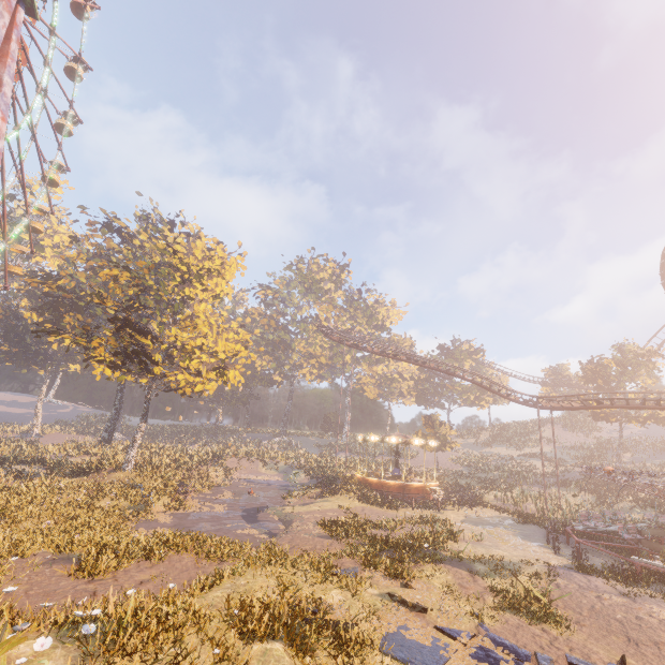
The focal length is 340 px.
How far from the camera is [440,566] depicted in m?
12.9

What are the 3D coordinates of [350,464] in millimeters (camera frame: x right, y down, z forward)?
(2133, 16031, 41434)

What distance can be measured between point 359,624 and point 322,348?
59593 millimetres

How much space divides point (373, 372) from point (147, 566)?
6861 cm

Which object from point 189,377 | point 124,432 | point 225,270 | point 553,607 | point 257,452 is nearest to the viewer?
point 553,607

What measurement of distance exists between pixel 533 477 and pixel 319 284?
173ft

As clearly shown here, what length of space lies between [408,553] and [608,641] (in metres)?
6.46

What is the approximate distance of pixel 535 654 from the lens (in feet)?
27.1

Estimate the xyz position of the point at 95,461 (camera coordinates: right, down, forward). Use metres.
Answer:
(-18.10, 9.86, 26.19)

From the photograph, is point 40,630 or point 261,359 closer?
point 40,630

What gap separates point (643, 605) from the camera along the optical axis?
11.0 m

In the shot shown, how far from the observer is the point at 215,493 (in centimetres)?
2722

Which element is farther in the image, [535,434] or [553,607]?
[535,434]

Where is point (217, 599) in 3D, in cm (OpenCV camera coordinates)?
(-287, 662, 847)

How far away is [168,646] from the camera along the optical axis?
254 inches

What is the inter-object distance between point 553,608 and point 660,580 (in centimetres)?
660

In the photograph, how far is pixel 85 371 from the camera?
58389 millimetres

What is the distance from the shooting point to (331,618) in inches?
357

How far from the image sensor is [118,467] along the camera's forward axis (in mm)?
26396

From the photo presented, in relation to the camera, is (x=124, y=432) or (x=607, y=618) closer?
(x=607, y=618)

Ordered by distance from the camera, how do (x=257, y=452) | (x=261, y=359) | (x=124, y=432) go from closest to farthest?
(x=257, y=452)
(x=124, y=432)
(x=261, y=359)

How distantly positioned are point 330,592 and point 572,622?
7.28 metres

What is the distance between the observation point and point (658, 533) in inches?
731
